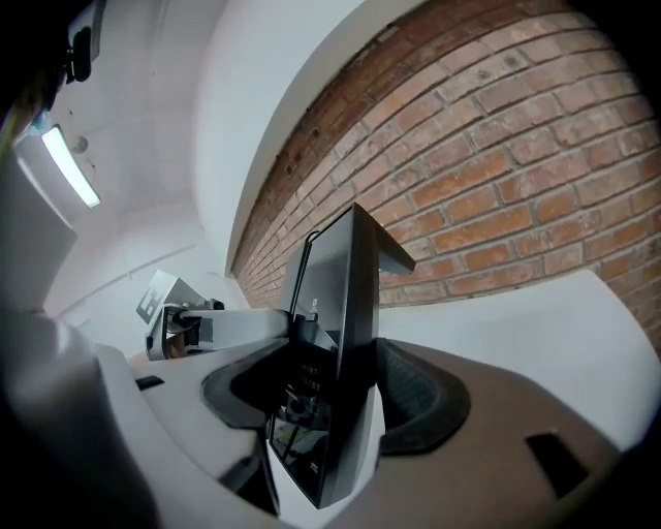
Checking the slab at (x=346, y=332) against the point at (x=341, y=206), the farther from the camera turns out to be the point at (x=341, y=206).
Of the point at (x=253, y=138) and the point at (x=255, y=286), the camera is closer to the point at (x=253, y=138).
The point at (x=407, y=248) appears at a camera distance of 397mm.
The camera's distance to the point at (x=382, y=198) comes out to 390mm.
